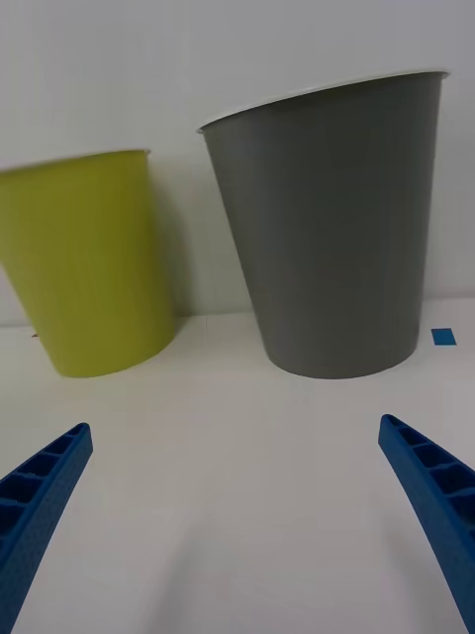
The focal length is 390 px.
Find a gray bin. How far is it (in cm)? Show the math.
Position in the image: (329, 221)
Endpoints: (320, 91), (385, 369)
Span in pixels = sqrt((385 - 320)**2 + (369 - 91)**2) = 285 px
Real span ~ 23.0 cm
Depth = focal length * real span / span in pixels = 390 * 23.0 / 285 = 31.5 cm
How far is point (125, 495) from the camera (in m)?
0.263
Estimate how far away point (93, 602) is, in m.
0.197
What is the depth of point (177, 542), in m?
0.222
